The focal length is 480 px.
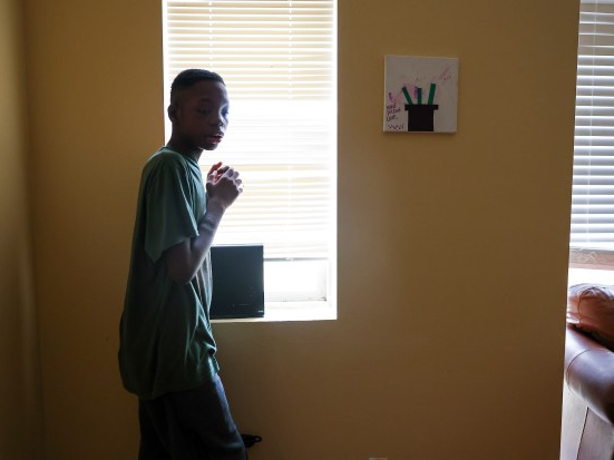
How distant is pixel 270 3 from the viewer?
5.64ft

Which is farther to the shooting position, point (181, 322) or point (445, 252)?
point (445, 252)

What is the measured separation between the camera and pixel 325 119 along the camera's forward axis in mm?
1798

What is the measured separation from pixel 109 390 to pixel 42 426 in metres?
0.26

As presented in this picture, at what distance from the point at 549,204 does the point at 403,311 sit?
68 centimetres

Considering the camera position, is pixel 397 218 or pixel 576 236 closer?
pixel 397 218

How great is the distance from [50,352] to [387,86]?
4.94 ft

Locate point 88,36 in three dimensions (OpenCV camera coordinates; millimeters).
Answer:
(-729, -647, 1603)

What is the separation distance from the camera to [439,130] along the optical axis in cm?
171

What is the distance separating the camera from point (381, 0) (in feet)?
5.43

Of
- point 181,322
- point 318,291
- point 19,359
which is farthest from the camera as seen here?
point 318,291

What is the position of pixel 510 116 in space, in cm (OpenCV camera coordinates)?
(75, -42, 174)

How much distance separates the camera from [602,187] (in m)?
2.15

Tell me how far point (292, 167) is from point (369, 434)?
3.41ft

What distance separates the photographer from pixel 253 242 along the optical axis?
1.82 meters

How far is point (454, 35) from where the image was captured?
169 cm

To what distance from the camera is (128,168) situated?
1.65 meters

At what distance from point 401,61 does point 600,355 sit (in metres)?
1.30

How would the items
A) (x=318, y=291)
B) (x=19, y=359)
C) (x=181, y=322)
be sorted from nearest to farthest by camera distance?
1. (x=181, y=322)
2. (x=19, y=359)
3. (x=318, y=291)

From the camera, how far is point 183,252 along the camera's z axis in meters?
1.21

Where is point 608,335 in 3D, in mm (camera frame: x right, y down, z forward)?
(1220, 427, 1915)

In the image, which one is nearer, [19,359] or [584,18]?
[19,359]

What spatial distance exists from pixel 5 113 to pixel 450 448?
192cm
